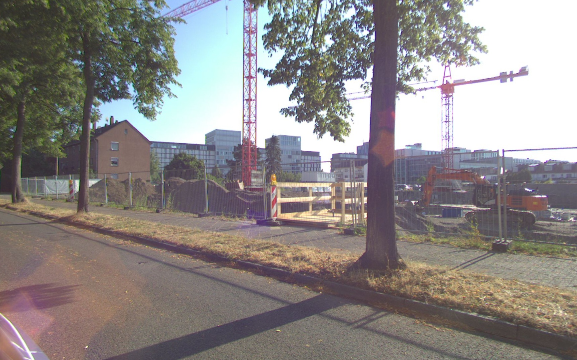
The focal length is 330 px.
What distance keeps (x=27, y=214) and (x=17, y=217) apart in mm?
679

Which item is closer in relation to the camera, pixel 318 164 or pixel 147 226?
pixel 318 164

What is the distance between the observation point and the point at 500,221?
693 cm

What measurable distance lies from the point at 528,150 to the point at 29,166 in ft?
219

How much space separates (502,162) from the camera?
6906 mm

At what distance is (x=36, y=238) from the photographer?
32.1ft

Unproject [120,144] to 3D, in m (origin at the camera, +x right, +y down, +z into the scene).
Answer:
(-30.27, -6.33, 59.63)

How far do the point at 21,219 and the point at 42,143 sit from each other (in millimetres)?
19141

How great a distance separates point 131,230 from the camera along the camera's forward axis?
1072 centimetres

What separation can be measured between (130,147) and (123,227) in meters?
55.7

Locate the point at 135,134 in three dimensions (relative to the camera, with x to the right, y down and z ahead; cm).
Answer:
(-2861, -831, 6165)

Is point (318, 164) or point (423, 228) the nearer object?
point (318, 164)

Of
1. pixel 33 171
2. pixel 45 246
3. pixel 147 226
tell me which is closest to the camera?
pixel 45 246

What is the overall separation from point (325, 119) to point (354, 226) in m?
2.97

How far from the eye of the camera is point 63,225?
12.8 metres

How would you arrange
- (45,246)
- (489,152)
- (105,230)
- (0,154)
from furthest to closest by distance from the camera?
(0,154) → (105,230) → (45,246) → (489,152)

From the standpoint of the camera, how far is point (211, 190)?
100 ft

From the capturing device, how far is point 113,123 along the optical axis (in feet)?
209

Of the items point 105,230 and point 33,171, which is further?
point 33,171

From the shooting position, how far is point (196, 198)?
2972 cm

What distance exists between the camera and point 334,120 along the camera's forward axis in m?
7.87

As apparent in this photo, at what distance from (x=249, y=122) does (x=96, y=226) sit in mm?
55736

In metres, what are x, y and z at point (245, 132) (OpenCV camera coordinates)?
(-8.49, -9.25, 66.06)
